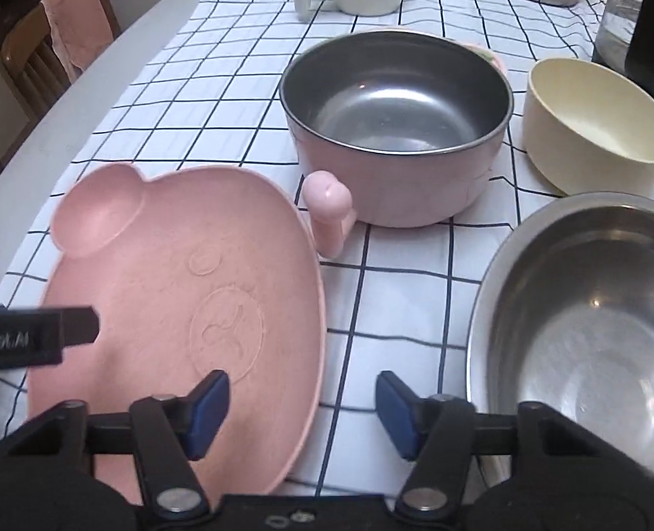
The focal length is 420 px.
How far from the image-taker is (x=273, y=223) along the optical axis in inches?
7.87

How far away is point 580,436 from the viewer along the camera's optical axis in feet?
0.237

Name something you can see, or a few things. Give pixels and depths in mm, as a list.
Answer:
- steel bowl [621, 360]: 181 mm
- cream bowl [598, 125]: 263 mm
- handle [329, 204]: 159 mm

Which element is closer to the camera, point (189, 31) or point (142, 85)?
point (142, 85)

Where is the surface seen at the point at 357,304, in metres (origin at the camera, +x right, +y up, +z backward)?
(0.016, -0.020, -0.215)

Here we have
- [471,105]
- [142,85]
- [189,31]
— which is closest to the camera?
[471,105]

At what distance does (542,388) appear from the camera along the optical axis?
0.591 ft

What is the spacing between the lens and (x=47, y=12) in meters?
0.684

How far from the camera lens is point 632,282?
0.595 feet

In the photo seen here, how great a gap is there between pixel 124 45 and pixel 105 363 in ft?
1.474

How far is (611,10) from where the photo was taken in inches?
10.38

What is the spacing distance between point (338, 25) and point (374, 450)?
40.3 cm

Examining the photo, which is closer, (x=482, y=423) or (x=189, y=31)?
(x=482, y=423)

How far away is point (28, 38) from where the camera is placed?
0.630 meters

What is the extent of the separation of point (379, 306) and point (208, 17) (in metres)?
0.445

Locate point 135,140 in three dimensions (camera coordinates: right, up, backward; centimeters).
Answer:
(-15.9, 10.6, -31.4)

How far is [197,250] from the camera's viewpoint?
0.709 feet

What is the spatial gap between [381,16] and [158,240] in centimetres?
35.0
